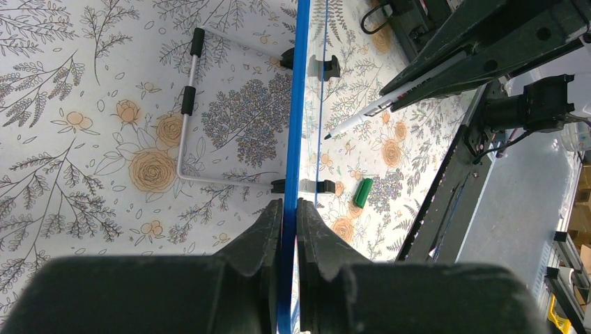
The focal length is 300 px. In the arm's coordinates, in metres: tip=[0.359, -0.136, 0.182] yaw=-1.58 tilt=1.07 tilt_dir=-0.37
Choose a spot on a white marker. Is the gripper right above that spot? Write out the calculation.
White marker: at (398, 93)
Going straight down, the gripper lands at: (201, 201)
Gap right in the image: about 0.115 m
Gap up in the image: about 0.088 m
Image right, in the arm's axes = (cos(yaw), sin(yaw)) = (cos(-1.58), sin(-1.58)) = (-0.009, -1.000)
Image up, in the arm's axes = (-sin(yaw), cos(yaw)) = (1.000, -0.009)
Move = gap right * image right + gap up * image up = 0.115 * (-0.009, -1.000) + 0.088 * (1.000, -0.009) = (0.087, -0.116) m
Goal = tip + move = (0.359, -0.136) + (0.087, -0.116) = (0.446, -0.252) m
Length of the move = sqrt(0.087^2 + (-0.116)^2) = 0.145 m
Lined up (within 0.02 m)? 0.145 >= 0.02, so no
